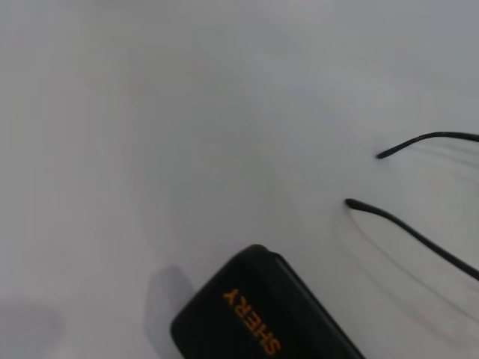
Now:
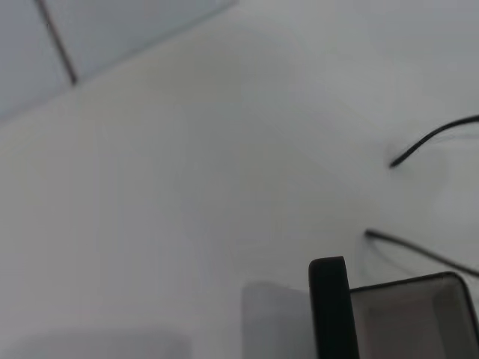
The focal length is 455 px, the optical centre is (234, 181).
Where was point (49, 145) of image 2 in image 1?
[58, 23]
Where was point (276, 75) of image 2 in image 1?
[295, 48]
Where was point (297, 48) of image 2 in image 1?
[318, 34]
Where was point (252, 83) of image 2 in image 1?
[272, 46]
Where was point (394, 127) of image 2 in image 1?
[387, 128]
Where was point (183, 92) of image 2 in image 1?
[206, 29]
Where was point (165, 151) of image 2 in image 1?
[175, 72]
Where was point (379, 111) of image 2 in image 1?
[377, 110]
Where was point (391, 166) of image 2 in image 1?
[377, 158]
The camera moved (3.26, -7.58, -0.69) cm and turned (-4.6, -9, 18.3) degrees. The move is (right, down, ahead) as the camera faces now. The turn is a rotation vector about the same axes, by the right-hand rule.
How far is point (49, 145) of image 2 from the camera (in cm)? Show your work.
Same point in image 1: (58, 23)
Lens distortion: small
With the camera's turn undone = (58, 23) rotated by (4.6, 9, -18.3) degrees = (87, 43)
Parallax in y = 43 - 145 = -102 px
Pixels from centre = 43 - 181 = -138 px
Depth = (focal length * move down - pixels from centre * move ahead) / parallax = (455 * (-7.58) - (-138) * (-0.69)) / (-102) = (-3448.9 - 95.22) / (-102) = -3544.12 / (-102) = 34.7 cm
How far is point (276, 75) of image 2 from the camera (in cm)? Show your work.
Same point in image 1: (295, 48)
Lens distortion: small
With the camera's turn undone = (295, 48) rotated by (4.6, 9, -18.3) degrees = (317, -21)
Parallax in y = -21 - 75 = -96 px
Pixels from centre = -21 - 181 = -202 px
Depth = (focal length * move down - pixels from centre * move ahead) / parallax = (455 * (-7.58) - (-202) * (-0.69)) / (-96) = (-3448.9 - 139.38) / (-96) = -3588.28 / (-96) = 37.4 cm
